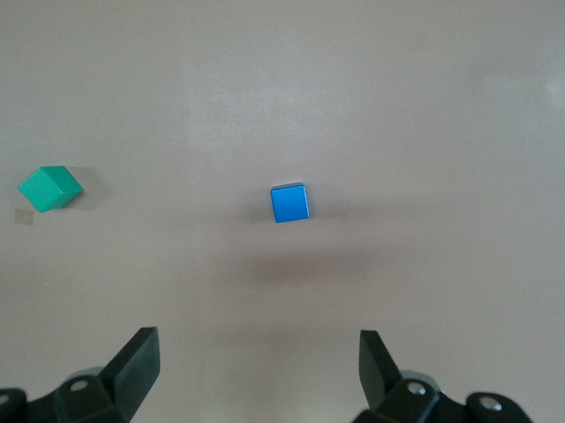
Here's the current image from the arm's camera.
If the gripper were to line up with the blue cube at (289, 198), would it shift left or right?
right
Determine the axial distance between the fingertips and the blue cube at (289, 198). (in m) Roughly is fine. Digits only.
0.33
